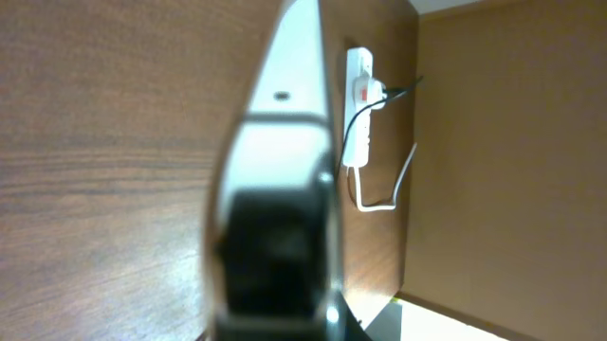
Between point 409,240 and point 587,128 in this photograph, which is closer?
point 587,128

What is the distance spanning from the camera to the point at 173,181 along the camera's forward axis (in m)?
0.289

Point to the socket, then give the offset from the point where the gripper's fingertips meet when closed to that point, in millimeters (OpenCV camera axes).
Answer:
[358,95], offset (93, -162, 422)

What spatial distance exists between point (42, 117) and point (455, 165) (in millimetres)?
840

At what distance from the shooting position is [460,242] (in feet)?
2.678

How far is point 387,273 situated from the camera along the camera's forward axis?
79.3 cm

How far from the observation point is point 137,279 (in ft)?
0.880

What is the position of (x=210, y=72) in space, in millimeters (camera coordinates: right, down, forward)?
(-96, -101, 314)

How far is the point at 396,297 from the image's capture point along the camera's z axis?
0.908 metres

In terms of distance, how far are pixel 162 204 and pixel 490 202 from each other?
76.9cm

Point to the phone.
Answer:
(288, 142)

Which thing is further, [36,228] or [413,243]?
[413,243]

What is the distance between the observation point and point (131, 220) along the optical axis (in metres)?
0.261

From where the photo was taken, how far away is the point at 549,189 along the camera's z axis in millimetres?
689

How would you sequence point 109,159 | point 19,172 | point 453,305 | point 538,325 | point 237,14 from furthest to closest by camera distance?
point 453,305 → point 538,325 → point 237,14 → point 109,159 → point 19,172

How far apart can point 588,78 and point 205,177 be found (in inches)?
31.19

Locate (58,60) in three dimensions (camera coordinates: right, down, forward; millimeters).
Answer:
(-172, -78, 213)

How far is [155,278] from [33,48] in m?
0.201

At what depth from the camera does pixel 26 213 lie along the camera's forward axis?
8.05 inches
